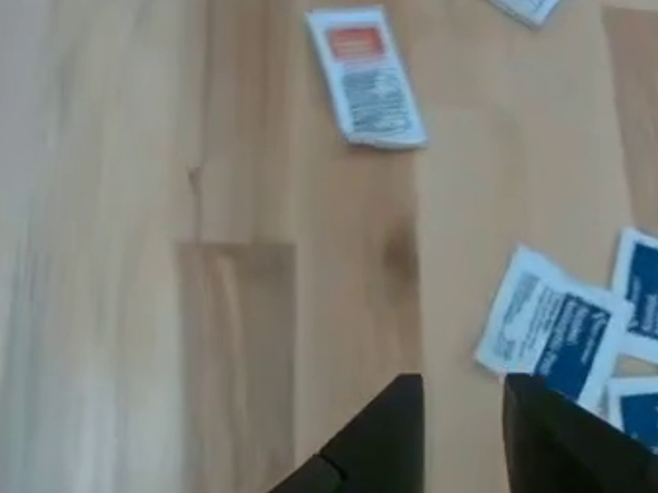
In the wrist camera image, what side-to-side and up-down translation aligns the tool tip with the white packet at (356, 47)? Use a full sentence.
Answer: The lateral and vertical move bringing the gripper in line with the white packet at (356, 47) is 31mm to the left and 63mm up.
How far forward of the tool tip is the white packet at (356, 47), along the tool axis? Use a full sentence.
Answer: Moving straight along its axis, the tool tip reaches the level of the white packet at (356, 47) after 163mm.
